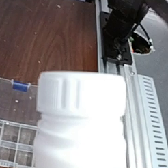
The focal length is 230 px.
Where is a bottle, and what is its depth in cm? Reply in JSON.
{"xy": [80, 147], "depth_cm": 6.4}
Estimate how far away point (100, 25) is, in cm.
58.9
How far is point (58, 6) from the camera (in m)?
0.607
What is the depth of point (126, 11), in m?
0.468
